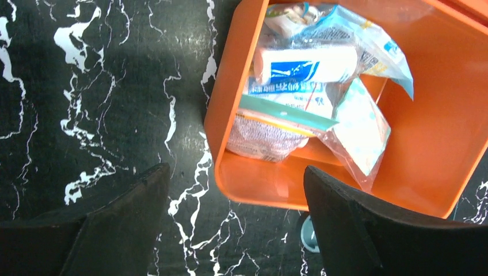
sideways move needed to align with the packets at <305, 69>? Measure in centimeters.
Right: 5.6 centimetres
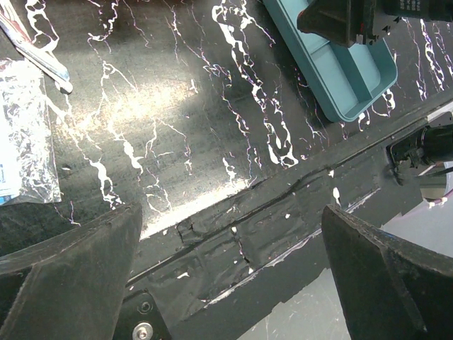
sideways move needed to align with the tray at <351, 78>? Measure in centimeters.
Right: 17.4 centimetres
